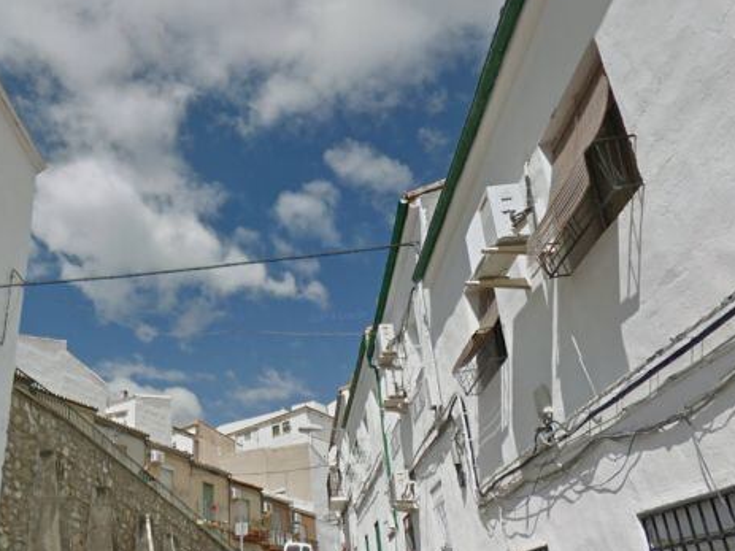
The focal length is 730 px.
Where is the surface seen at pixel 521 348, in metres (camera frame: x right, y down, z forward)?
(1.34, 0.65, 6.51)

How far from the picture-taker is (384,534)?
15.8m

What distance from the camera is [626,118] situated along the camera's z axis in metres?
4.57

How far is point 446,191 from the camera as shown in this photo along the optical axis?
8524 mm

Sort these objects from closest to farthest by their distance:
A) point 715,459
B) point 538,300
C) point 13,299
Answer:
1. point 715,459
2. point 538,300
3. point 13,299

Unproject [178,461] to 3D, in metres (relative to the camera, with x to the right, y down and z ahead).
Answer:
(-8.00, 7.85, 30.03)

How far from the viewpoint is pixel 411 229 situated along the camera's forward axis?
38.6ft

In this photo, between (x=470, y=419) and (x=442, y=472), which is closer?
(x=470, y=419)

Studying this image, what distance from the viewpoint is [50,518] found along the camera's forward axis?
10.4 meters

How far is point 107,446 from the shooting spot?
14652mm

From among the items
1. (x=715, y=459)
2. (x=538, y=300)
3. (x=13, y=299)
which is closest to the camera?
(x=715, y=459)

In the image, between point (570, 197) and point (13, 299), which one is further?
point (13, 299)

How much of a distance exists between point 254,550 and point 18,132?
3097cm

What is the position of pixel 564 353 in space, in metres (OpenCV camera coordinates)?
(1.47, 0.59, 5.60)

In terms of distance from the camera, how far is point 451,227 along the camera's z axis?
881 cm

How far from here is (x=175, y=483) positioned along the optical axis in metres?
29.4

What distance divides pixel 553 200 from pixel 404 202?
658cm

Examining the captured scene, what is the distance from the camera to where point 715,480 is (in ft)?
12.6

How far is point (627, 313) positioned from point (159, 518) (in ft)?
57.6

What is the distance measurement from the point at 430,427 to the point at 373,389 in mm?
6884

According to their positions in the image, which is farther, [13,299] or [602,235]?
[13,299]

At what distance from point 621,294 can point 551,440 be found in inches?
61.2

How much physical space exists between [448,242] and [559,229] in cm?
406
